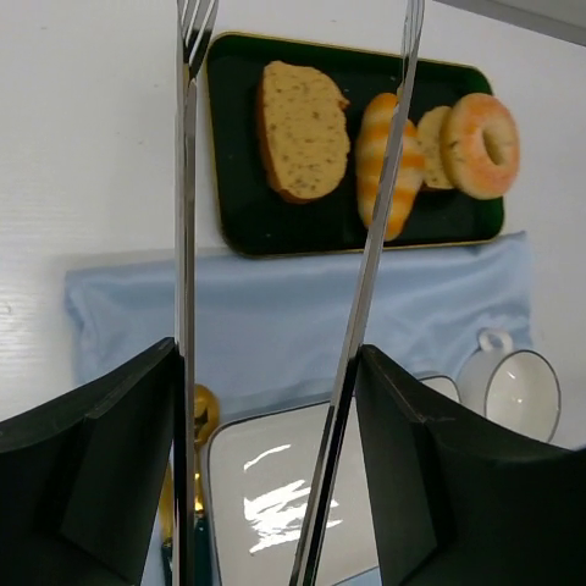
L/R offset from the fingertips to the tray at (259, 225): 0.7 in to the left
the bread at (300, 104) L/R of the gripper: right
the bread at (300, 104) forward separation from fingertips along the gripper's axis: 11.4 in
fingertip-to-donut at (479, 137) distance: 14.8 in
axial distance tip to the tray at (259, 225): 8.7 in
